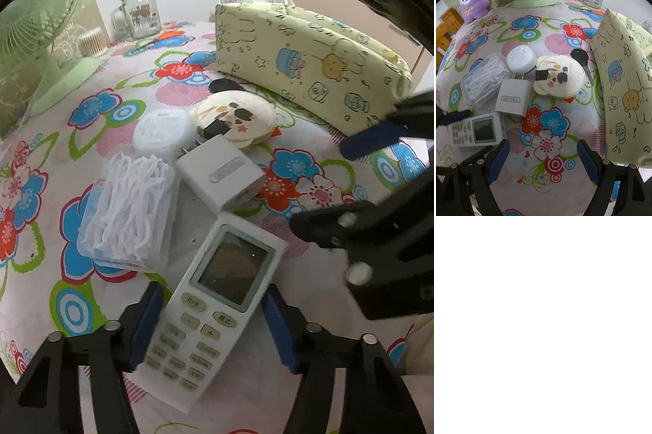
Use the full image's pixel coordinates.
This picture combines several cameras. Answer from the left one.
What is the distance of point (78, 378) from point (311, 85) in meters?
0.258

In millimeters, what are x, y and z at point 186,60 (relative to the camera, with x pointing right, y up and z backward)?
(-43, 231, -234)

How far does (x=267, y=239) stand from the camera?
0.114m

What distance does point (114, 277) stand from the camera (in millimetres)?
125

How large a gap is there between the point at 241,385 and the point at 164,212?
0.124 metres

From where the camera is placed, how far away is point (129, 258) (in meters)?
0.115

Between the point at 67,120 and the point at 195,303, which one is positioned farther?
the point at 67,120

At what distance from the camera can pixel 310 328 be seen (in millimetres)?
69

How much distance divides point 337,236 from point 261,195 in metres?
0.079

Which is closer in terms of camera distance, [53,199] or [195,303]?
[195,303]

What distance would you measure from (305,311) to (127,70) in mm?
375

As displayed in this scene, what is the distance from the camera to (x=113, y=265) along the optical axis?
0.398 ft

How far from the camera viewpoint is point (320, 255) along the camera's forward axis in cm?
12.8

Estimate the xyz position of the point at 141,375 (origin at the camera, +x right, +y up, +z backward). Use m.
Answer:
(-0.043, -0.090, -0.085)

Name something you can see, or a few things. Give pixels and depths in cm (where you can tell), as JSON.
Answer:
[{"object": "cream round compact", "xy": [238, 116], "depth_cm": 16.7}, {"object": "round white case", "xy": [163, 132], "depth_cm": 14.8}, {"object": "flowered tablecloth", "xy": [98, 110], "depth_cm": 20.0}, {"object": "green fan", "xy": [9, 50]}, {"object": "white remote control", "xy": [219, 300], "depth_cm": 10.2}, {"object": "glass mug", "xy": [139, 16]}]

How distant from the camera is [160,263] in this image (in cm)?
12.4

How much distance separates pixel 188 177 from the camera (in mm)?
129
